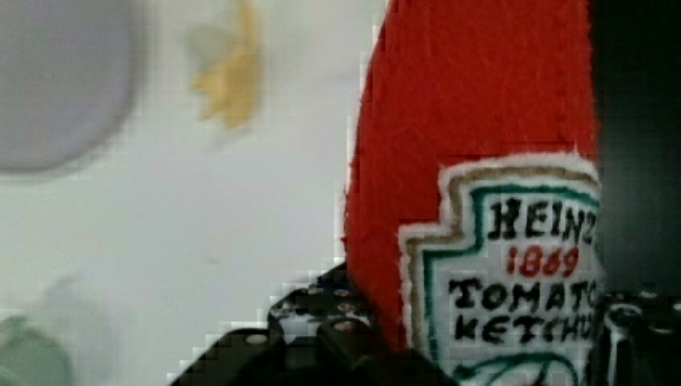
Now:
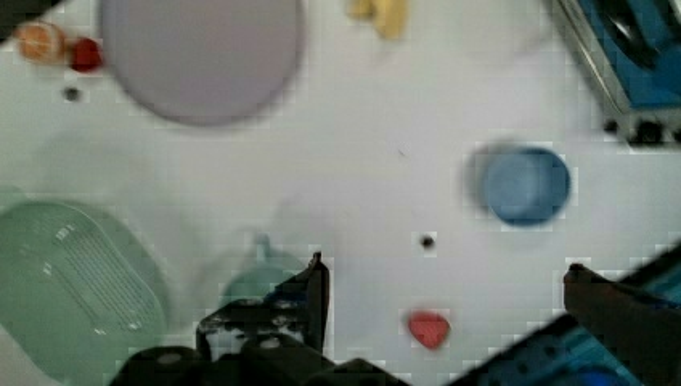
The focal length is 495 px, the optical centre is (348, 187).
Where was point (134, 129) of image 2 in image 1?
out of view
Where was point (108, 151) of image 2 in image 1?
out of view
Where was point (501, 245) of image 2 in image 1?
out of view
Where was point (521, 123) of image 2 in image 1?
out of view
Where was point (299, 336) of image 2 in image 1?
on the gripper
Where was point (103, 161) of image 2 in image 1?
out of view
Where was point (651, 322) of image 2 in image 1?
on the gripper
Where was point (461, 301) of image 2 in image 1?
out of view
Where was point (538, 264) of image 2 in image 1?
out of view
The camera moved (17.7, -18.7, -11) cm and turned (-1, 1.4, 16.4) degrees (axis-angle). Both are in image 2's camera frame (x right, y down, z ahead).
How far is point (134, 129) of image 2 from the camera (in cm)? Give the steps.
In image 1: out of view, so can't triangulate
Depth ≈ 54.7 cm
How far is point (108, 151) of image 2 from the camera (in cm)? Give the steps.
In image 1: out of view, so can't triangulate
Depth ≈ 54.6 cm
